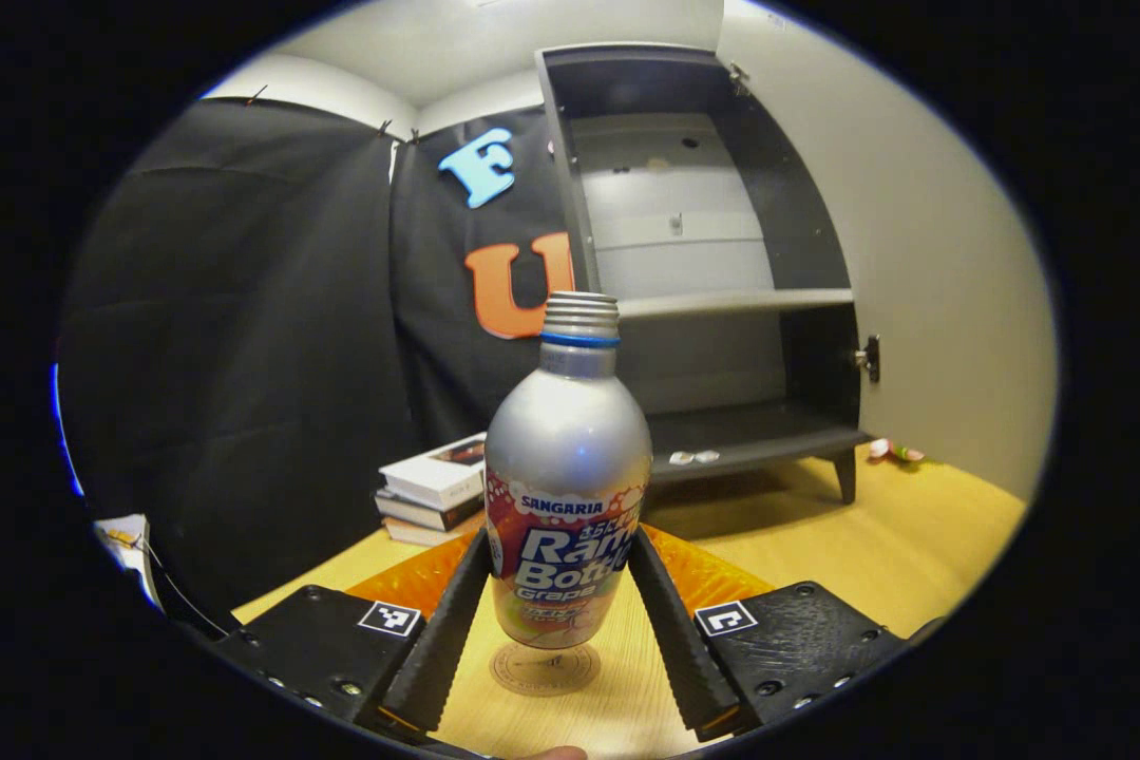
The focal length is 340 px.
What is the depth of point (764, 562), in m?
0.280
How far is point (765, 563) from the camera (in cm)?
27.8
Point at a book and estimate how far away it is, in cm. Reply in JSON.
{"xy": [433, 478], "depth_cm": 39.6}
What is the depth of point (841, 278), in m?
0.315
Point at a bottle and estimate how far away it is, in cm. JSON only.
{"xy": [569, 441], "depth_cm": 9.0}
